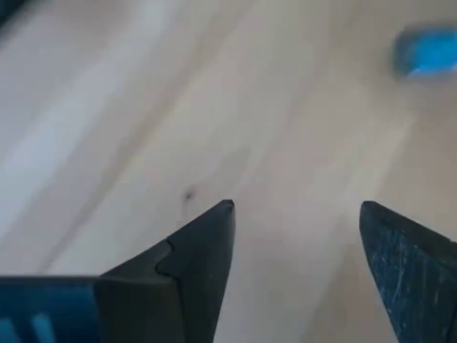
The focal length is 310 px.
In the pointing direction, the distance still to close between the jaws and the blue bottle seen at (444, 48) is 1.6 in.
